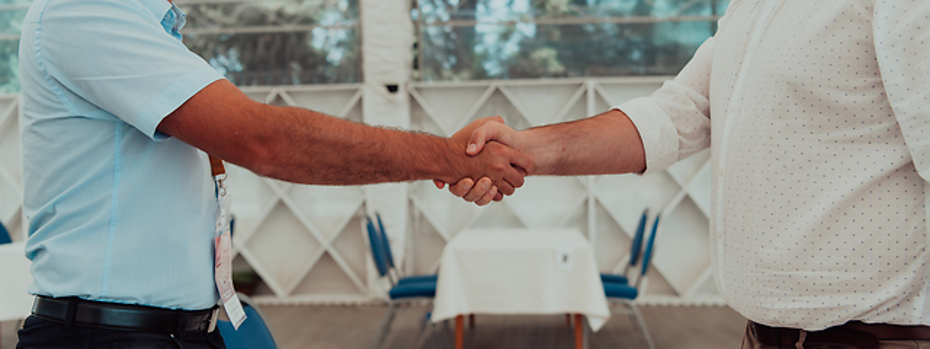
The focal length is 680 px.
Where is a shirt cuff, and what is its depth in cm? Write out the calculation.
Position in the image: (653, 133)
Edge pixels: (637, 99), (667, 167)
Size in the image = √((667 − 637)² + (167 − 99)²) = 74 px
Physical size ≈ 13.3 cm
Depth = focal length × physical size / size in the image = 680 × 13.3 / 74 = 122.2 cm
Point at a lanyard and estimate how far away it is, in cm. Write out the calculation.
Position in the image: (224, 247)
Edge pixels: (215, 157), (234, 327)
Size in the image = √((234 − 215)² + (327 − 157)²) = 171 px
Physical size ≈ 28.0 cm
Depth = focal length × physical size / size in the image = 680 × 28.0 / 171 = 111.3 cm
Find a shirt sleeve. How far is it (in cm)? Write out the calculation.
Position in the image: (676, 114)
Edge pixels: (645, 172), (712, 38)
Size in the image = √((712 − 645)² + (172 − 38)²) = 150 px
Physical size ≈ 26.7 cm
Depth = focal length × physical size / size in the image = 680 × 26.7 / 150 = 121.0 cm
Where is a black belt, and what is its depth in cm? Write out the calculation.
Position in the image: (122, 316)
Edge pixels: (32, 309), (212, 323)
Size in the image = √((212 − 32)² + (323 − 309)²) = 181 px
Physical size ≈ 25.5 cm
Depth = focal length × physical size / size in the image = 680 × 25.5 / 181 = 95.8 cm
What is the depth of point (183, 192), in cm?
103.1
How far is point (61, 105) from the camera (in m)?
0.958
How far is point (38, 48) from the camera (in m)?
0.933
